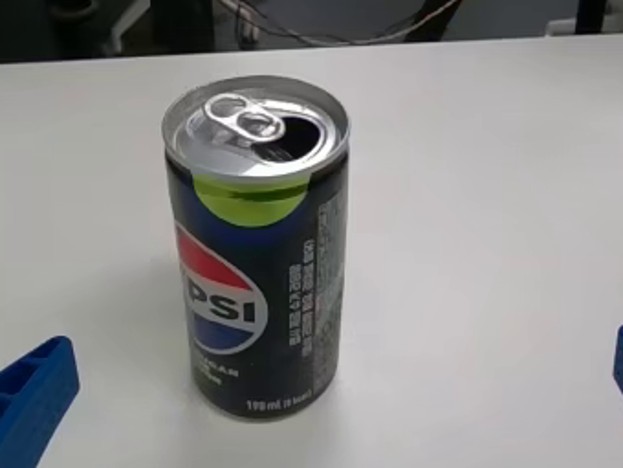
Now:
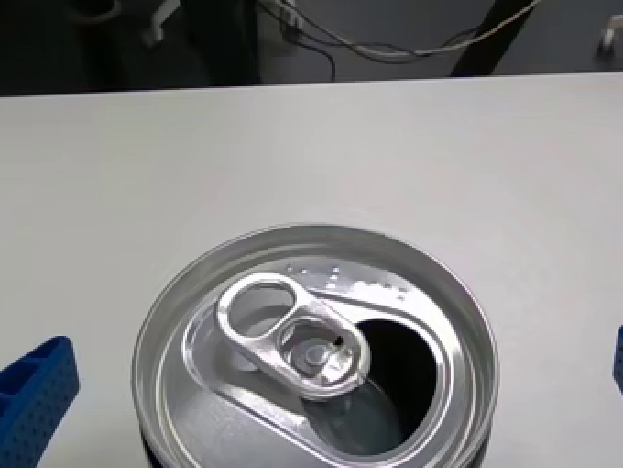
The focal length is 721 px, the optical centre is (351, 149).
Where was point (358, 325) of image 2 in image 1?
[279, 117]
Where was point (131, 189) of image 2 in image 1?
[124, 123]
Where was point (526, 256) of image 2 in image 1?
[419, 159]
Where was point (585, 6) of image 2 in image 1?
[525, 14]
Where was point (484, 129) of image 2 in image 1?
[394, 79]
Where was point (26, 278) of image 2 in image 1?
[52, 179]
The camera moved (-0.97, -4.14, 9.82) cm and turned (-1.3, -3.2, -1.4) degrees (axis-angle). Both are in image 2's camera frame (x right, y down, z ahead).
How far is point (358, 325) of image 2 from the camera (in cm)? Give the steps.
Same point in image 1: (279, 117)
Lens distortion: small
Without the rotation = (279, 117) rotated by (1.3, 3.2, 1.4) degrees = (320, 99)
Disparity in y = 99 - 325 = -226 px
Pixels from centre = 99 - 149 = -50 px
Depth = (focal length * move down - pixels from centre * move ahead) / disparity = (721 * (-4.14) - (-50) * 9.82) / (-226) = (-2984.94 - (-491)) / (-226) = -2493.94 / (-226) = 11.0 cm
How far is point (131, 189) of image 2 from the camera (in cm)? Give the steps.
Same point in image 1: (124, 123)
Lens distortion: small
Without the rotation = (124, 123) rotated by (1.3, 3.2, 1.4) degrees = (168, 102)
Disparity in y = 102 - 189 = -87 px
Pixels from centre = 102 - 149 = -47 px
Depth = (focal length * move down - pixels from centre * move ahead) / disparity = (721 * (-4.14) - (-47) * 9.82) / (-87) = (-2984.94 - (-461.54)) / (-87) = -2523.4 / (-87) = 29.0 cm
